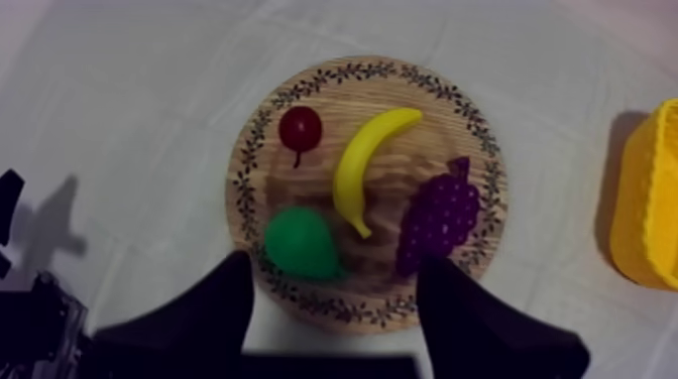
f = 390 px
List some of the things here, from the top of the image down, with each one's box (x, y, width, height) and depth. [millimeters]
- round wooden plate: [226, 56, 281, 278]; 423 mm
- yellow plastic basket: [610, 99, 68, 191]; 300 mm
- red toy cherry: [278, 106, 44, 62]; 398 mm
- yellow toy banana: [333, 108, 89, 130]; 391 mm
- purple toy grapes: [396, 157, 83, 120]; 365 mm
- green toy fruit: [264, 207, 78, 73]; 362 mm

